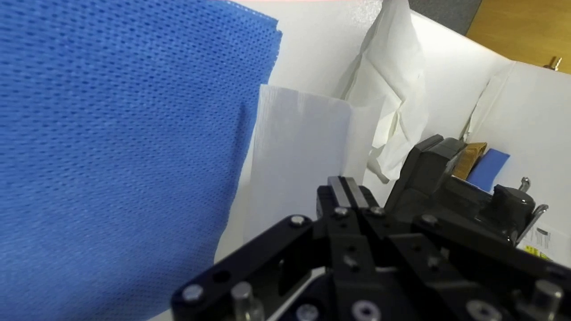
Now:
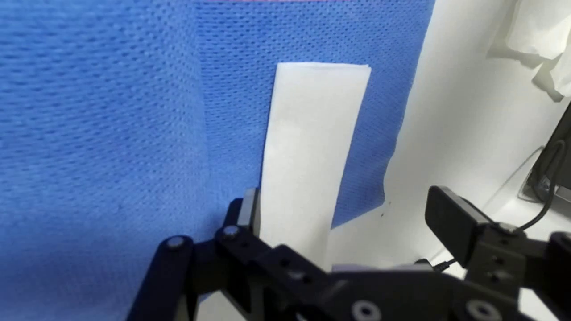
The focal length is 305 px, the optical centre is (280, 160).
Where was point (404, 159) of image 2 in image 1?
[241, 232]
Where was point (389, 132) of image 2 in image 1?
[220, 203]
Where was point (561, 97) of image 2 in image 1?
[387, 180]
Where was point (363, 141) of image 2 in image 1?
[184, 212]
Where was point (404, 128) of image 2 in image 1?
[240, 199]
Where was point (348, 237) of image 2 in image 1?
out of view
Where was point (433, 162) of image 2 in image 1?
hidden
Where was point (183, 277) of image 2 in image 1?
on the gripper
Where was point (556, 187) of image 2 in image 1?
hidden
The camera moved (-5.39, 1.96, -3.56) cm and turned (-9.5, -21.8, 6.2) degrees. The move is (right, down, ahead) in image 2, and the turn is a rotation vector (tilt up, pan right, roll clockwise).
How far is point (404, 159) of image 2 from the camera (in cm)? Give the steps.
Same point in image 1: (241, 232)
Lens distortion: small
With the camera's turn undone = (241, 232) rotated by (9.5, 21.8, -6.2) degrees = (364, 178)
Parallax in x = 364 - 404 = -40 px
Pixels from centre = 364 - 280 = 84 px
Depth = (focal length × move right - pixels from centre × move ahead) / parallax = (305 × (-5.39) - 84 × (-3.56)) / (-40) = (-1643.95 - (-299.04)) / (-40) = -1344.91 / (-40) = 33.6 cm
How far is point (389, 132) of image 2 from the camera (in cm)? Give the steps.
Same point in image 1: (220, 203)
Lens distortion: small
With the camera's turn undone = (220, 203) rotated by (9.5, 21.8, -6.2) degrees = (340, 151)
Parallax in x = 340 - 389 = -49 px
Pixels from centre = 340 - 280 = 60 px
Depth = (focal length × move right - pixels from centre × move ahead) / parallax = (305 × (-5.39) - 60 × (-3.56)) / (-49) = (-1643.95 - (-213.6)) / (-49) = -1430.35 / (-49) = 29.2 cm
